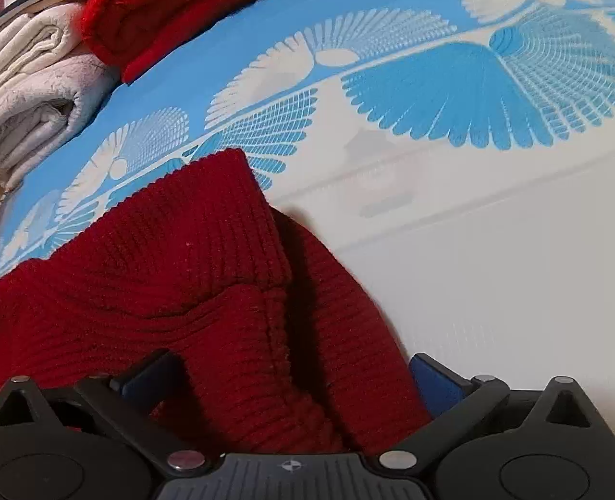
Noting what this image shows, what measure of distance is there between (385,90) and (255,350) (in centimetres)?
23.7

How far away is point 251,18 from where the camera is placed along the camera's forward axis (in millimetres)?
545

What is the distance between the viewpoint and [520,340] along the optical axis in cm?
13.6

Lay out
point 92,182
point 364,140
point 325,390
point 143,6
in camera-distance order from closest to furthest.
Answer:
point 325,390
point 364,140
point 92,182
point 143,6

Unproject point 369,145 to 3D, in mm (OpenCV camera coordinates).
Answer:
(43, -73, 241)

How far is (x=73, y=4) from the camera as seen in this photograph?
569 millimetres

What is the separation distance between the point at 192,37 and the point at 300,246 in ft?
2.30

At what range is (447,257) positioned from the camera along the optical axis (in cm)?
17.4

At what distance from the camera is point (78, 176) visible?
0.51m

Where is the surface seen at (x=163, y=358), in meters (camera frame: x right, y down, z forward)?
(-0.051, 0.038, 0.115)

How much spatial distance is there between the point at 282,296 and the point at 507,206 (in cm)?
12.9

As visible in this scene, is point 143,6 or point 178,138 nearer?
point 178,138

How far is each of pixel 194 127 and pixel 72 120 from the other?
1.764ft

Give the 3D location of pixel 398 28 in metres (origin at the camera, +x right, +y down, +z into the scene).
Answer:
(0.098, -0.237, 0.321)

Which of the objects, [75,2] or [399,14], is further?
[75,2]

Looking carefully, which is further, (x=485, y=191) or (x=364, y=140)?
(x=364, y=140)

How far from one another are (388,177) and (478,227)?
6.8 centimetres

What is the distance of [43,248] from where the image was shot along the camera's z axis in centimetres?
44.7

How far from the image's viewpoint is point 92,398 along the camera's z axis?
0.236ft

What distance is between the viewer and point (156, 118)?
0.47 m

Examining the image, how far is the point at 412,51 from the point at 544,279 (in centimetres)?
24.4

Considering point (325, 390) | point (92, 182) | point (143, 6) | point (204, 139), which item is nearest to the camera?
point (325, 390)

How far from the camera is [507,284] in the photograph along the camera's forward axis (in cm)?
15.2
